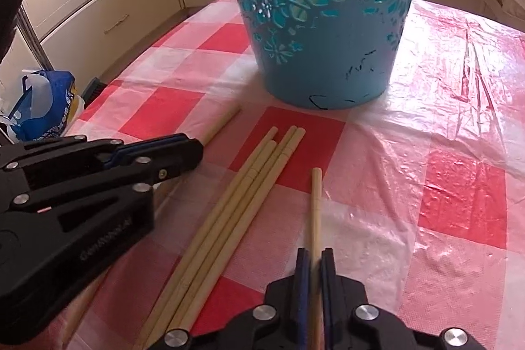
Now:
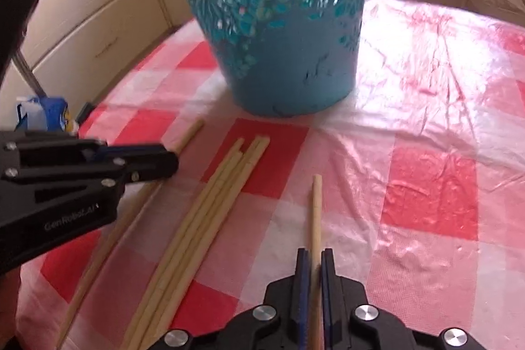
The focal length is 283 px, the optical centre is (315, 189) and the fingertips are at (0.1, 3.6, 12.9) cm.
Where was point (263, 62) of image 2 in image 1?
[308, 50]
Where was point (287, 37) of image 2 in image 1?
[338, 27]
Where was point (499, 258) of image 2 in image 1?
[524, 267]
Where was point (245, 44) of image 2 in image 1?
[293, 28]
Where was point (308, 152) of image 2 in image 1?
[345, 148]
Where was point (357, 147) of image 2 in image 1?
[394, 147]
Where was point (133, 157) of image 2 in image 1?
[157, 151]
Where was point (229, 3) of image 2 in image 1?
out of view
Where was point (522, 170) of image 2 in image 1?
out of view
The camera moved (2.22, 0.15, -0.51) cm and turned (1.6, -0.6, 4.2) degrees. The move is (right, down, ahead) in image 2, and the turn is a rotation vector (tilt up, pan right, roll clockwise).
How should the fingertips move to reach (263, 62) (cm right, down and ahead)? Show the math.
In image 1: (308, 50)
Lens distortion: too large to triangulate
Estimated depth: about 14.9 cm
Right of the camera: about -3.0 cm
Down from the camera: about -7.3 cm
From the fingertips = (right, down, depth) - fingertips = (-3.0, -7.3, 14.9) - (0.1, 3.6, 12.9) = (-3.1, -10.9, 2.0) cm
If I closed now, would that point be between the fingertips? no
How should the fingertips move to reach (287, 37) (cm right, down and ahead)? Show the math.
In image 1: (338, 27)
Lens distortion: too large to triangulate
Estimated depth: about 13.4 cm
Right of the camera: about -1.5 cm
Down from the camera: about -8.0 cm
From the fingertips = (right, down, depth) - fingertips = (-1.5, -8.0, 13.4) - (0.1, 3.6, 12.9) = (-1.6, -11.6, 0.5) cm
If I closed now, would that point be between the fingertips? no
